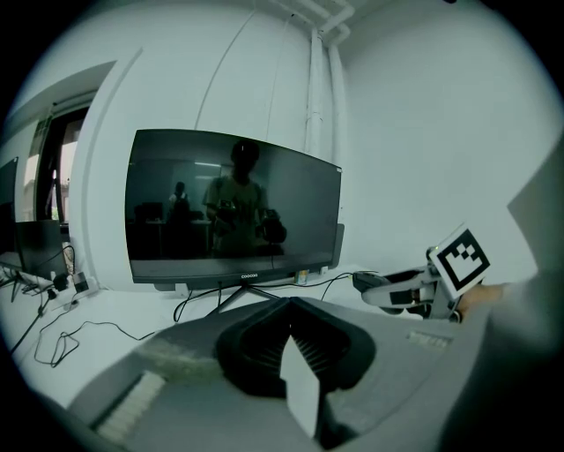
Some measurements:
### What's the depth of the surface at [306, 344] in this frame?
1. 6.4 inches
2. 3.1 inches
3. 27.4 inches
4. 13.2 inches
2. 3.1 inches

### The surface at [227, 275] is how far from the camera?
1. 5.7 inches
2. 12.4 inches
2. 12.4 inches

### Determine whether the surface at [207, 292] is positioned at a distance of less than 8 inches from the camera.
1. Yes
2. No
2. No

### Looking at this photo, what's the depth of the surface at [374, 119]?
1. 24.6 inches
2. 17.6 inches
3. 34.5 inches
1. 24.6 inches

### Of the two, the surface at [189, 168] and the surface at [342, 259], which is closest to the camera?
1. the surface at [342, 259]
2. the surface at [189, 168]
2. the surface at [189, 168]

